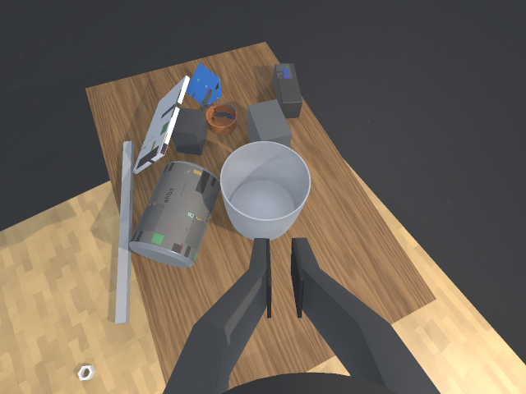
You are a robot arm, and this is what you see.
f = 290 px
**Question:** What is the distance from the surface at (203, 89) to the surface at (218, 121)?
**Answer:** 6 centimeters

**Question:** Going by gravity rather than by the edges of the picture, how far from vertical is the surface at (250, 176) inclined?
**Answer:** 6°

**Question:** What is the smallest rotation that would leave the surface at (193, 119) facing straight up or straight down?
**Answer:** 0°

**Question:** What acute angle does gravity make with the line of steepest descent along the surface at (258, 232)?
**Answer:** 3°

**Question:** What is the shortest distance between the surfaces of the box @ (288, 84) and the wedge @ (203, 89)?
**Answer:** 9 centimeters

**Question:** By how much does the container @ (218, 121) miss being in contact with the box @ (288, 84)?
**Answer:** 7 centimeters

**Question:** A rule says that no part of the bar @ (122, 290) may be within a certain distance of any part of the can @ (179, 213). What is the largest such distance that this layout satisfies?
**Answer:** 2 centimeters

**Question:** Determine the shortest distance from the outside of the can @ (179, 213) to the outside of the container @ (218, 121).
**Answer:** 10 centimeters

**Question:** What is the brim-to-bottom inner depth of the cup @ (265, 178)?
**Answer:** 8 centimeters

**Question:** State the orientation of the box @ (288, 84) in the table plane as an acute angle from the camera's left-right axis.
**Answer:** 83°

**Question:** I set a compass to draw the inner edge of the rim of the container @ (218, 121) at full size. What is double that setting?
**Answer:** 4 centimeters

